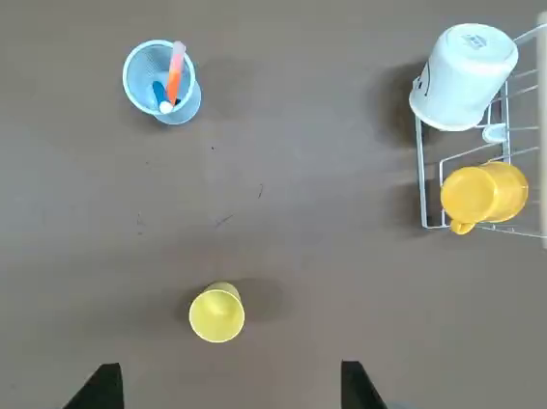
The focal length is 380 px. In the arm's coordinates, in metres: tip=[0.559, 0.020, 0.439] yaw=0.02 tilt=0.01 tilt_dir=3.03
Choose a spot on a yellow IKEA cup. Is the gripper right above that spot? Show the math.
Yellow IKEA cup: pixel (489, 192)
Where the gripper would land: (254, 236)
Offset right in the picture ≈ 0.263 m
Offset up in the picture ≈ 0.067 m
Picture right, in the arm's axes = (cos(yaw), sin(yaw)) = (cos(0.02), sin(0.02)) = (1.000, 0.020)
Picture up, in the arm's axes = (-sin(yaw), cos(yaw)) = (-0.020, 1.000)
Move = offset right × picture right + offset up × picture up = 0.263 × (1.000, 0.020) + 0.067 × (-0.020, 1.000) = (0.262, 0.072) m
New position = tip + move = (0.559, 0.020) + (0.262, 0.072) = (0.821, 0.092) m
Distance to move = √(0.262² + 0.072²) = 0.272 m
Lined up (within 0.02 m)? 0.272 ≥ 0.02, so no
